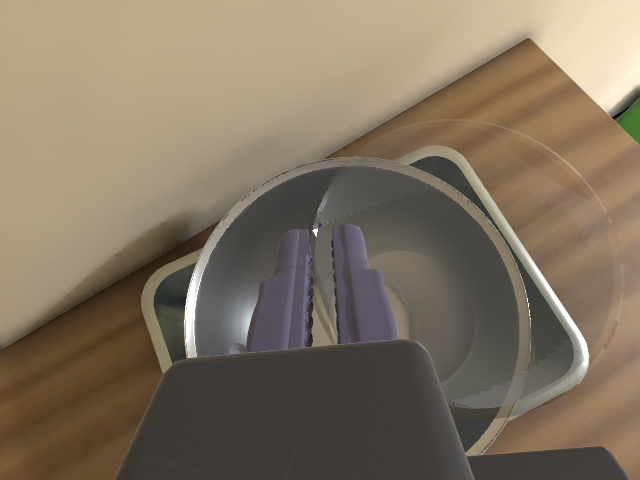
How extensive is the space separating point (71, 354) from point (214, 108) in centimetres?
31.4

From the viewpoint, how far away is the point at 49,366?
1.494 feet

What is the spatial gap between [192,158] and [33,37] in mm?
162

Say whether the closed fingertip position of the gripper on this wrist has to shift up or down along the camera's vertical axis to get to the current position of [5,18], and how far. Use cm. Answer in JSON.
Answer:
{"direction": "up", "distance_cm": 10.9}

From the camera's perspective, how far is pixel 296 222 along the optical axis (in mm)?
418

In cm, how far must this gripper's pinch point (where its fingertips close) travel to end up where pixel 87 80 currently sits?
19.4

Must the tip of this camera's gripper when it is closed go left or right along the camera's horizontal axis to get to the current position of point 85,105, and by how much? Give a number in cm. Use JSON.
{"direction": "left", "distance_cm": 14.9}

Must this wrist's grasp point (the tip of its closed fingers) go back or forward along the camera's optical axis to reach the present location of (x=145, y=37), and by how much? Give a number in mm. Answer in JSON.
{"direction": "forward", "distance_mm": 87}

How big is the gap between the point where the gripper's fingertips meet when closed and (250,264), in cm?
24.8

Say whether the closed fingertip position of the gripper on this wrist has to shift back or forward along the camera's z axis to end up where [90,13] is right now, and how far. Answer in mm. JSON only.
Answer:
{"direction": "forward", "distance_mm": 58}

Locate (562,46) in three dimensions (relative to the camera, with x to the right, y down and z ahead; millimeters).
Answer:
(361, -288, 639)

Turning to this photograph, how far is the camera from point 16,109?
248 millimetres

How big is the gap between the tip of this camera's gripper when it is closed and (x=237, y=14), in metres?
0.192

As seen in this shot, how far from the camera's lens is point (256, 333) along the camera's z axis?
10.7 centimetres

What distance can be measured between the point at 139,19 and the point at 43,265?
25.1cm

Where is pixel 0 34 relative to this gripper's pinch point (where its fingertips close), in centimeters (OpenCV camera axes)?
(-15.9, -10.4, 4.3)

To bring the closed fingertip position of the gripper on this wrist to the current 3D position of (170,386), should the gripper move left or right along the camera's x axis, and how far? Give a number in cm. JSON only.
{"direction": "left", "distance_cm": 1.7}

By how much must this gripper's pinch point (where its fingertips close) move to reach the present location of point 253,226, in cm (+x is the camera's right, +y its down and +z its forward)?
(-6.1, -1.5, 21.6)

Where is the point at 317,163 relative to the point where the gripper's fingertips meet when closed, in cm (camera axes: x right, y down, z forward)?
(-0.3, -6.8, 19.8)

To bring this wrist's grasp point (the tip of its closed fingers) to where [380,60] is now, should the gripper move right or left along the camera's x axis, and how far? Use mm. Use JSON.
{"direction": "right", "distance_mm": 57}
